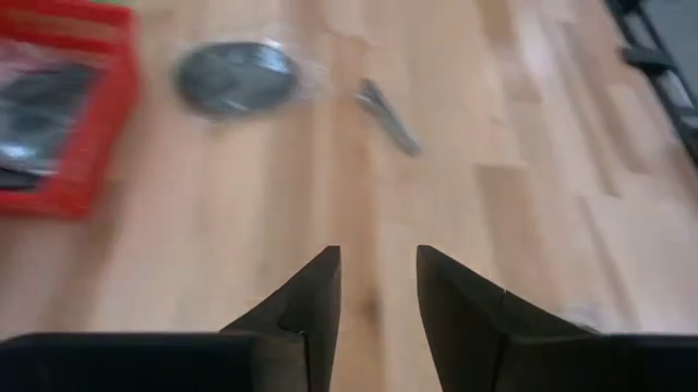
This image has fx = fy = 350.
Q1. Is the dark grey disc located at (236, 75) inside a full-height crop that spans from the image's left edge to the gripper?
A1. yes

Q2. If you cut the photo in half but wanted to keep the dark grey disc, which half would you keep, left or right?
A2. left

